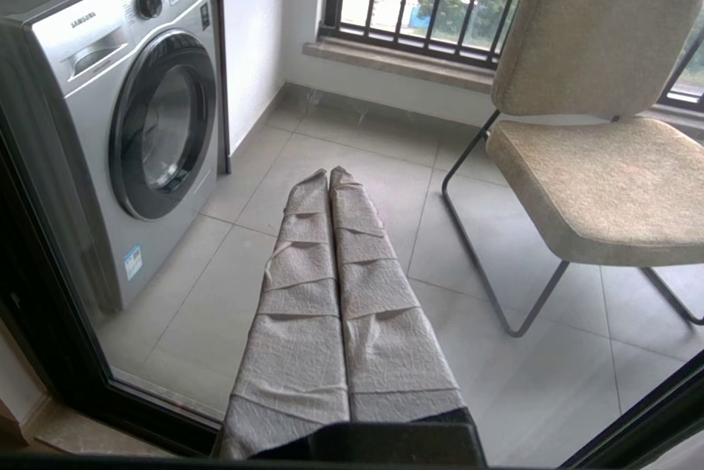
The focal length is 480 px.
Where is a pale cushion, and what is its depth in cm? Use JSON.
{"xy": [603, 24], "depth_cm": 128.3}
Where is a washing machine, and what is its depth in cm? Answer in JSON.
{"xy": [90, 16], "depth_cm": 87.0}
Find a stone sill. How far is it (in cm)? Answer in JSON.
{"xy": [393, 61], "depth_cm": 188.8}
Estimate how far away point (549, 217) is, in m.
1.128
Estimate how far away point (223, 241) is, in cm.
152.6
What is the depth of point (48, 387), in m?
1.082
